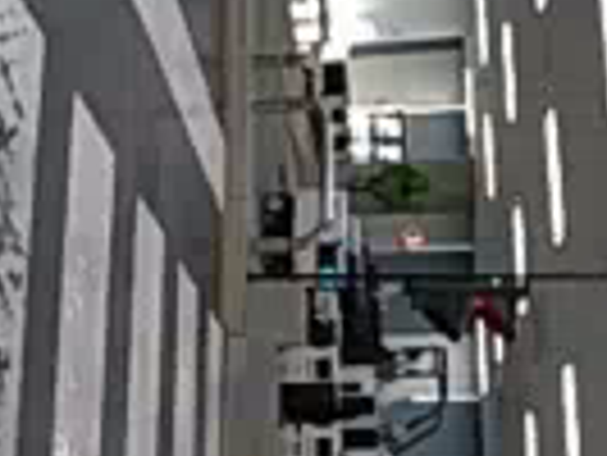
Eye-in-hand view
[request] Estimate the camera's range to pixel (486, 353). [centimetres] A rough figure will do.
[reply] 1394
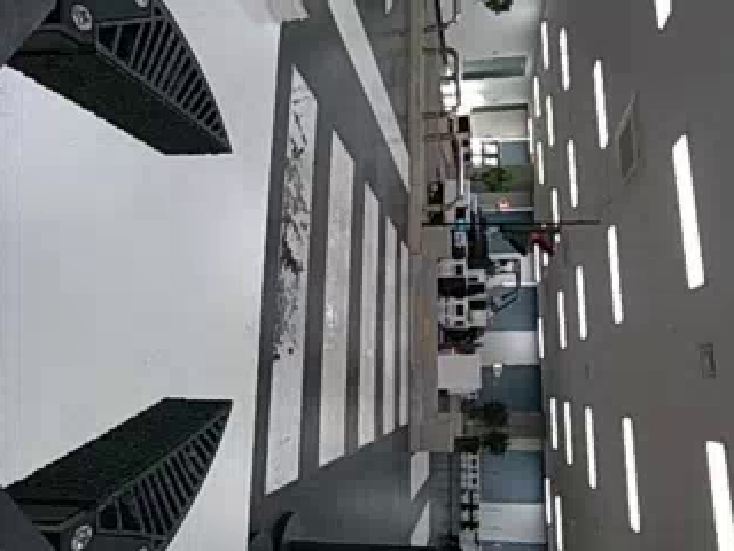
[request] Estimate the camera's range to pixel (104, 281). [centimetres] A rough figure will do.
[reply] 43
